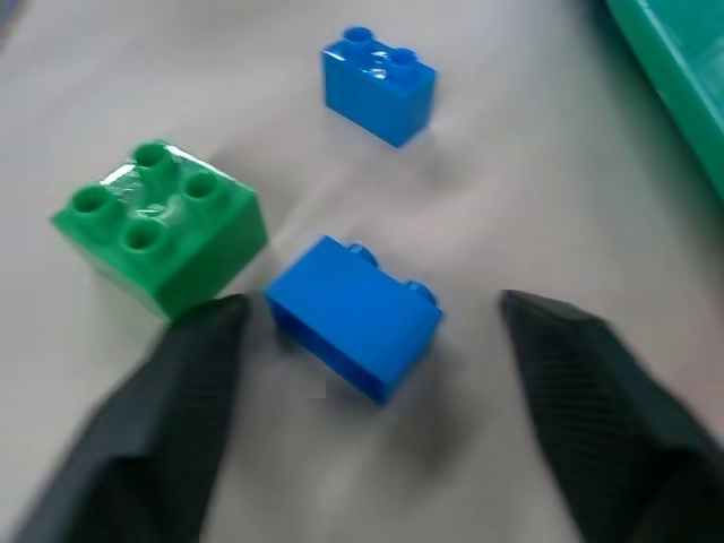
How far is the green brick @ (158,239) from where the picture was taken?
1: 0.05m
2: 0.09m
2
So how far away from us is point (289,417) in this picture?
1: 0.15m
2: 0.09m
2
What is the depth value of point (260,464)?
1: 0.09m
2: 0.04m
1
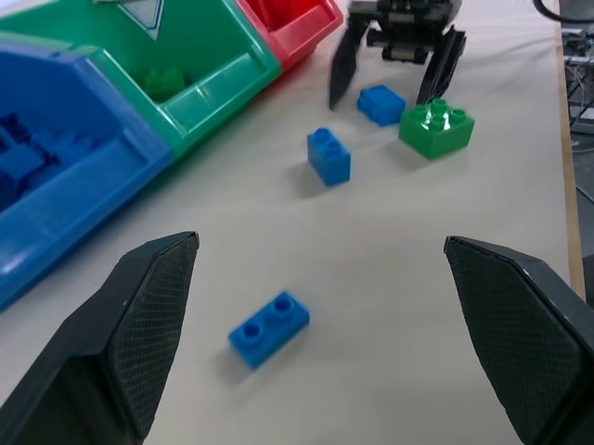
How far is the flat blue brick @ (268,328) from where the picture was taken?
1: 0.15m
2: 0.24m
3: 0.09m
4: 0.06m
1
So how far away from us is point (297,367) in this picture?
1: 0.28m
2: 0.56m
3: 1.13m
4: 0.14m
4
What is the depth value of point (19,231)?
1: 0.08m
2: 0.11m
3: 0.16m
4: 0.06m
3
